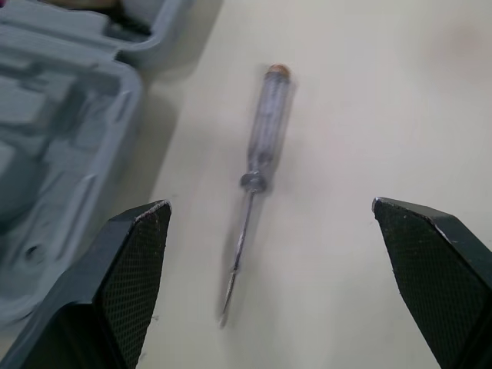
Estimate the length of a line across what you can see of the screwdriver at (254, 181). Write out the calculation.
Real size ≈ 13.5 cm
Endpoints: (221, 327), (282, 65)
Size in the image = √((282 - 221)² + (327 - 65)²) = 269 px
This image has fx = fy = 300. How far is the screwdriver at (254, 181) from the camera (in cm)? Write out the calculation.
Distance = focal length × real size / size in the image = 300 × 13.5 / 269 = 15.1 cm
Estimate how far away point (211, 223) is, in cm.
14.2
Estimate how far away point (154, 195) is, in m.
0.141
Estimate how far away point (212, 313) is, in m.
0.131
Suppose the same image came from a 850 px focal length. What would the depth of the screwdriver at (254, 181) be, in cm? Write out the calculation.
Distance = focal length × real size / size in the image = 850 × 13.5 / 269 = 42.7 cm
